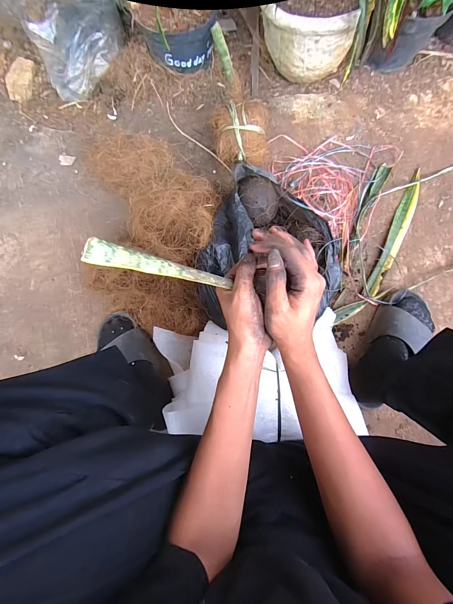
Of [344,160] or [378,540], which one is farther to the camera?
[344,160]

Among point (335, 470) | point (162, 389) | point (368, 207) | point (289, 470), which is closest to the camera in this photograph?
point (335, 470)

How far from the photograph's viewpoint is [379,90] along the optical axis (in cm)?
64.6

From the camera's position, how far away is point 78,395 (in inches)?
13.22

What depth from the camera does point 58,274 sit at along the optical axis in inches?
24.81

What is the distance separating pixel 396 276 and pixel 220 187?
429 mm

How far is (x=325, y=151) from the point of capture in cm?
63.2

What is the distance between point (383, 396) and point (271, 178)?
1.440 ft

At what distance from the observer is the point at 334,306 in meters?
0.599

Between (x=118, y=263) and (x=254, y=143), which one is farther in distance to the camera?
(x=254, y=143)

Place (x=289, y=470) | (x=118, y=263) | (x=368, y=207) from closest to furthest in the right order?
(x=118, y=263), (x=289, y=470), (x=368, y=207)

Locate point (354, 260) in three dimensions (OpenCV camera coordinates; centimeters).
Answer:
(27.4, -9.0, 59.9)

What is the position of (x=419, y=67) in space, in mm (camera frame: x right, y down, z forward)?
(446, -543, 646)

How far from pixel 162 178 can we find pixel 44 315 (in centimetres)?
39.5

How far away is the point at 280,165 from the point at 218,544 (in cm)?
66.3

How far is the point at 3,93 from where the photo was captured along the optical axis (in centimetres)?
68.2

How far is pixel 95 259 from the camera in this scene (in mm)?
251

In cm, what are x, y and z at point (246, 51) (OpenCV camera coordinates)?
(4.9, -60.0, 66.9)

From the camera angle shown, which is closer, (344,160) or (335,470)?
(335,470)

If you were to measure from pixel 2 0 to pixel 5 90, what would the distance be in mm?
265

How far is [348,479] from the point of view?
0.281 metres

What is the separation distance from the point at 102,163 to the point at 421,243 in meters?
0.719

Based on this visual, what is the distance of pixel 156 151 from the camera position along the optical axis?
59.5 cm
